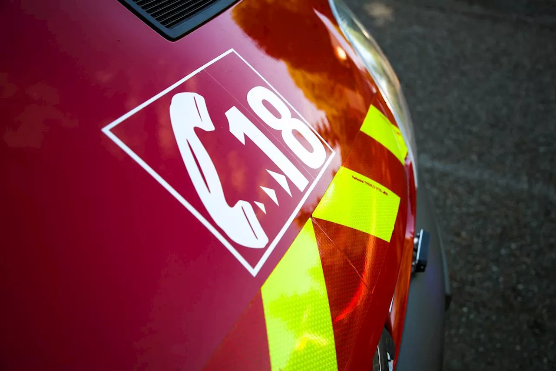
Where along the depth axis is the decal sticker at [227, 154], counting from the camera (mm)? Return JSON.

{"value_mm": 1028}

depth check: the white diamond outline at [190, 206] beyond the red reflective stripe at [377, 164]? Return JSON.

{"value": false}

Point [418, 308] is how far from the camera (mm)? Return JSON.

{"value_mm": 1250}

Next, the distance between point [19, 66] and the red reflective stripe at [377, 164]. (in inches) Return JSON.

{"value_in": 23.5}

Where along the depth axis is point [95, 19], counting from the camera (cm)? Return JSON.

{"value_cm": 107.1}

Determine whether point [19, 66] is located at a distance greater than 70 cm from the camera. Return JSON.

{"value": true}

